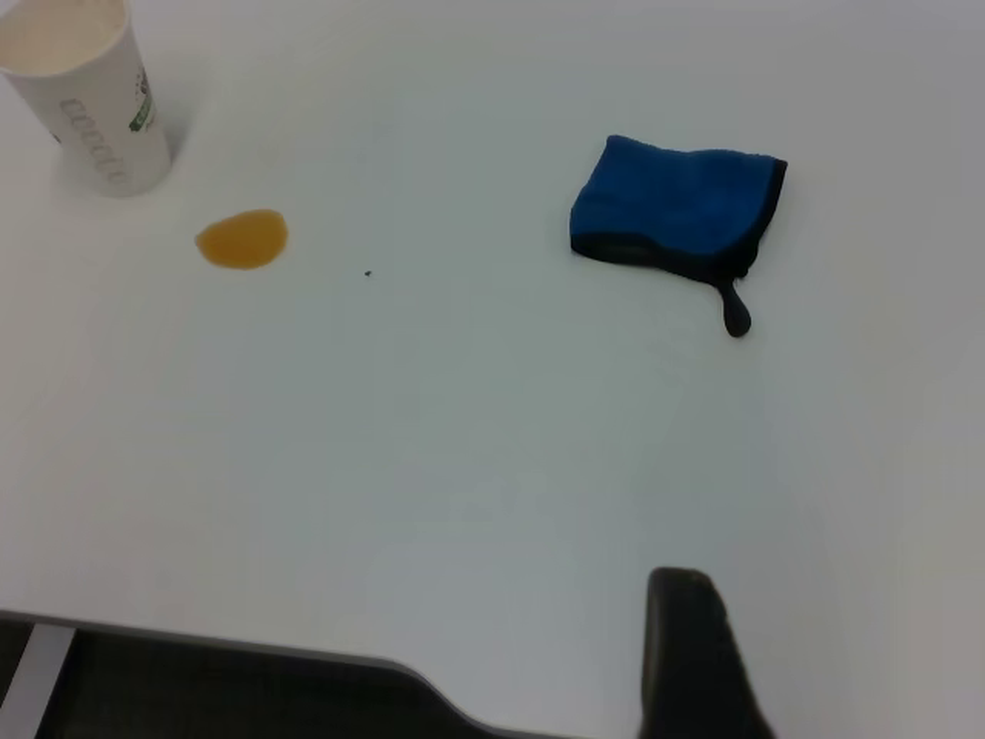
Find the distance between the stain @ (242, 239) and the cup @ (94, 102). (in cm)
approximately 11.9 centimeters
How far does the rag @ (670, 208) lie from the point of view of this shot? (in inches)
approximately 23.5 inches
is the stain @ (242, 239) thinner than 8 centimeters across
yes
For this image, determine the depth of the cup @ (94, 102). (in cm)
approximately 56.2 centimeters
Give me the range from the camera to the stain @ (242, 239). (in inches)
approximately 24.6 inches
